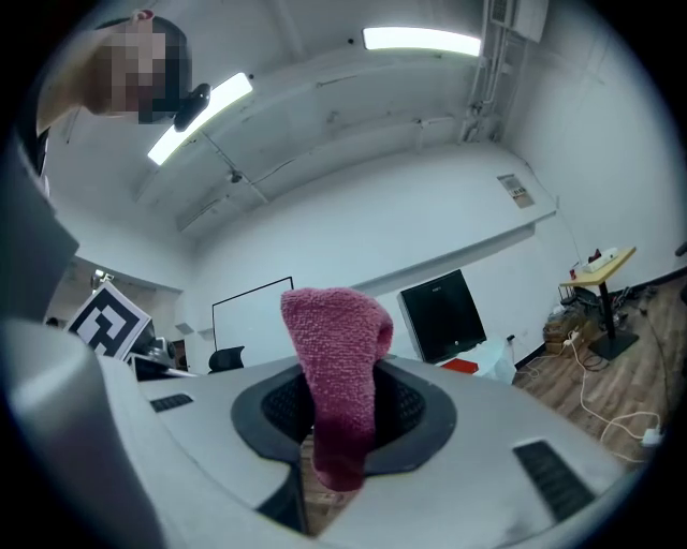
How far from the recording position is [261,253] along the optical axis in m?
1.85

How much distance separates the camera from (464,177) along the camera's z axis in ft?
5.16

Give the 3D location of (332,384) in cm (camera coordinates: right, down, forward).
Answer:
(-0.6, 5.2, 6.5)

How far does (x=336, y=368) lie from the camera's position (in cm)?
6.7

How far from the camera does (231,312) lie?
5.046 feet

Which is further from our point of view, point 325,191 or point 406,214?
point 325,191

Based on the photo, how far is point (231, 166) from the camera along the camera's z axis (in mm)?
1562

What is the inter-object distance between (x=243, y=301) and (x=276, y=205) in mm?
1333

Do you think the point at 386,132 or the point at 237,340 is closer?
the point at 237,340

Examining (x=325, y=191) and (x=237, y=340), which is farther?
(x=325, y=191)

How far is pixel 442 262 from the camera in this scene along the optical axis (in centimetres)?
149.8

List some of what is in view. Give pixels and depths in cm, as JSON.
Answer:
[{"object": "cloth", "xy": [336, 355], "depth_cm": 6.9}]

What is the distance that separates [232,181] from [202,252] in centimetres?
148.8

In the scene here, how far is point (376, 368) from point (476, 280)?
1.85 m

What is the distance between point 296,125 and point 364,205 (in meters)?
1.24

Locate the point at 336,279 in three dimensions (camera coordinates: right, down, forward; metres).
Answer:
(-0.076, 0.070, 1.555)

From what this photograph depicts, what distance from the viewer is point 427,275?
149.9 centimetres

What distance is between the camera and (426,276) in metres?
1.50
